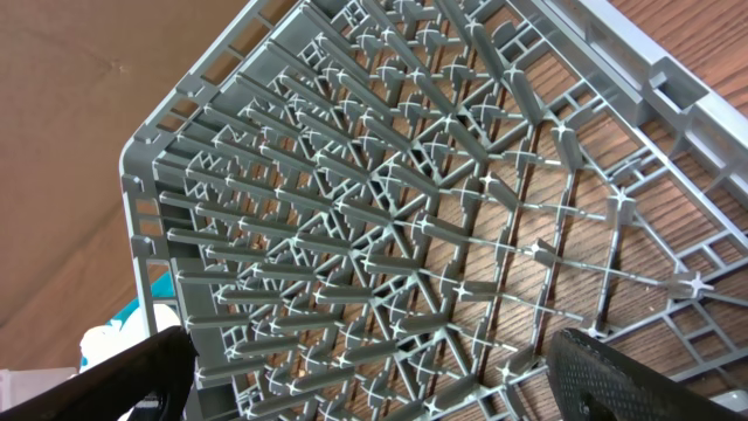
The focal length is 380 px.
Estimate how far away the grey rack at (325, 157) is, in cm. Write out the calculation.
Physical size ≈ 56.5 cm
Opposite edges: (126, 209), (722, 209)
Size in pixels = 722 - 126 = 596 px
Depth = focal length · physical size / size in pixels = 380 · 56.5 / 596 = 36.0 cm
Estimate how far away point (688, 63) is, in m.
0.267
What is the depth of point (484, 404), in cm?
28.7
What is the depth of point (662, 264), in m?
0.252
